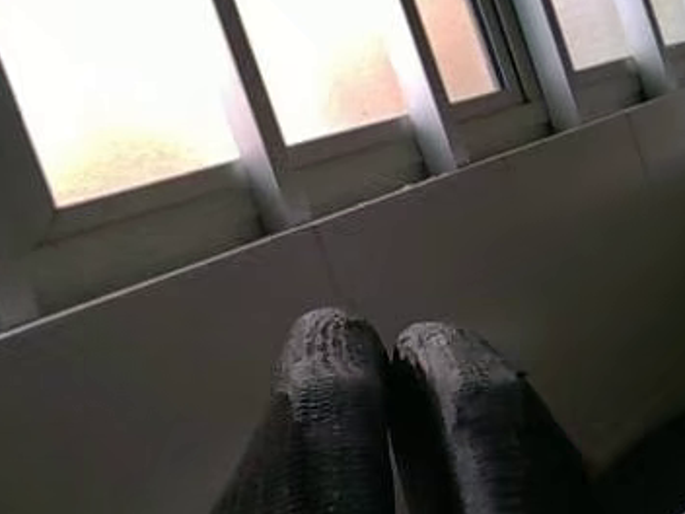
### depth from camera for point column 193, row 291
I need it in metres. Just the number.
0.416

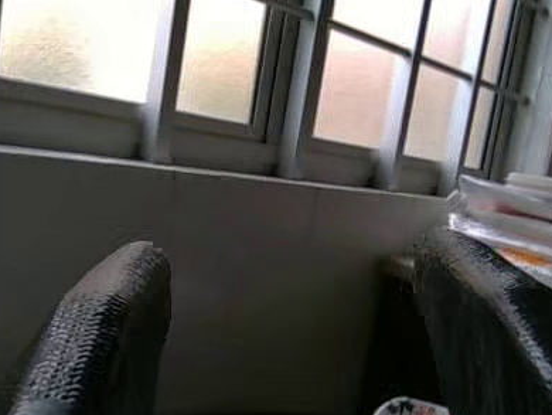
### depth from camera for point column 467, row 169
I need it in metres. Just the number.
1.083

